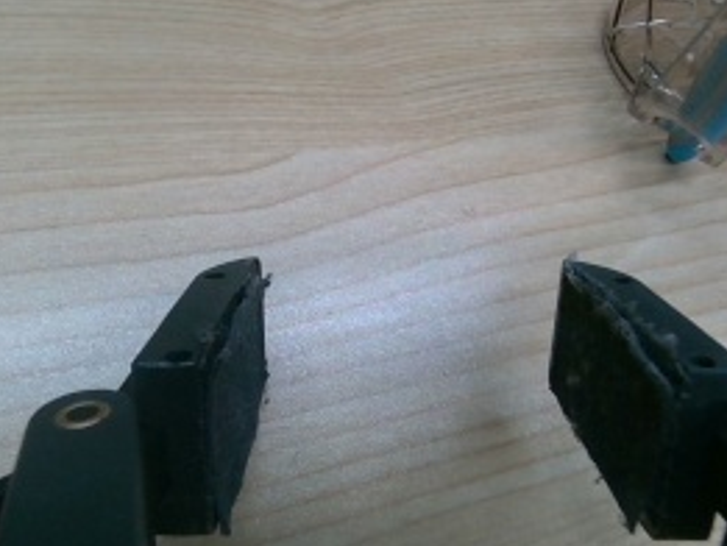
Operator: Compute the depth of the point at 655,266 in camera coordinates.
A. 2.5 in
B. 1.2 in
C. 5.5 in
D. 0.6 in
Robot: C
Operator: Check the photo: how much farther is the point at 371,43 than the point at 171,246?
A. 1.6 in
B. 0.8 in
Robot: A
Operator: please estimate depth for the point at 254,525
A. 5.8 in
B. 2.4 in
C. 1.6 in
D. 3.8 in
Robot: D
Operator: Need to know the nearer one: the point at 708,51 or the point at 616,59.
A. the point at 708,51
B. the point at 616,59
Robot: A
